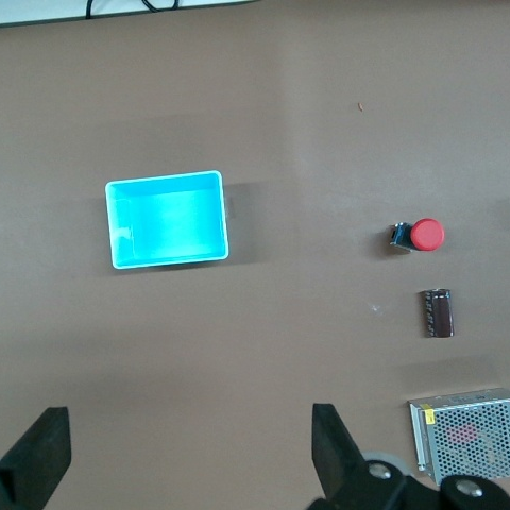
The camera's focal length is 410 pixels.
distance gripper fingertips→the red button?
41.4 centimeters
